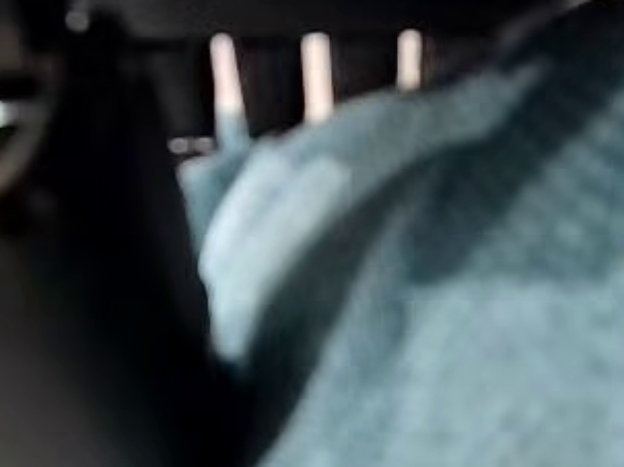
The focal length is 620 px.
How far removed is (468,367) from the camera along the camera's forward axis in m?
0.07

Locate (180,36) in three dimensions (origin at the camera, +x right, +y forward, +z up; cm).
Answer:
(-1.5, 6.9, 2.2)

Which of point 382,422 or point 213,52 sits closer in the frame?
point 382,422

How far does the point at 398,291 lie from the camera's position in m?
0.07

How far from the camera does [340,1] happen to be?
6.5cm

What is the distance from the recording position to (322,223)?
0.08 m

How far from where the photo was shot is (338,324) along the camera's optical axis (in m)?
0.07

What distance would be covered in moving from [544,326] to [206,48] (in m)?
0.07

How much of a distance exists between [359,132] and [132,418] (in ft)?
0.14

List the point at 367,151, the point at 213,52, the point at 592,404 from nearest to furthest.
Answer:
the point at 592,404
the point at 367,151
the point at 213,52

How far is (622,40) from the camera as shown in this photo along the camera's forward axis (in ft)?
0.20

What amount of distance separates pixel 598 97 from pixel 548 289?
0.066 ft

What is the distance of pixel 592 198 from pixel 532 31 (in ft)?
0.07

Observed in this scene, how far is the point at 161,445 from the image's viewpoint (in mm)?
78

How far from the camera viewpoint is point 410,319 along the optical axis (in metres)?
0.07

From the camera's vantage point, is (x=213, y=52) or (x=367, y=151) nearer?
(x=367, y=151)

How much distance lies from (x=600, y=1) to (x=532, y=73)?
0.01 metres

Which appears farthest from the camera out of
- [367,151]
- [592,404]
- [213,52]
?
[213,52]

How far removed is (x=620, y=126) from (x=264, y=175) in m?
0.05

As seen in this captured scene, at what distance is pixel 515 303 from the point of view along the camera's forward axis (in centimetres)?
6.3

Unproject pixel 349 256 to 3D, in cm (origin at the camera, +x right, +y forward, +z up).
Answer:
(0.5, 7.6, -0.3)

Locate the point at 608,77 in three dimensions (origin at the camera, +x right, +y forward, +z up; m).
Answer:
(0.030, 0.060, 0.016)

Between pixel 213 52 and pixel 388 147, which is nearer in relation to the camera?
pixel 388 147
